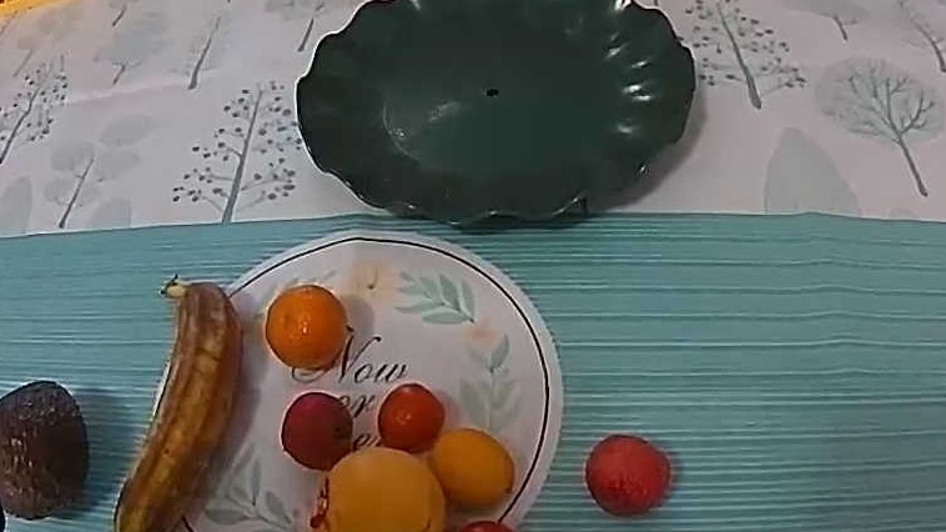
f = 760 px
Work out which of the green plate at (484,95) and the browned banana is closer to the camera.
the browned banana
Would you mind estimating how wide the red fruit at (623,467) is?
3.5 cm
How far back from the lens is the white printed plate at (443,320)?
38.0 cm
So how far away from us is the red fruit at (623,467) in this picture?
29.8 cm
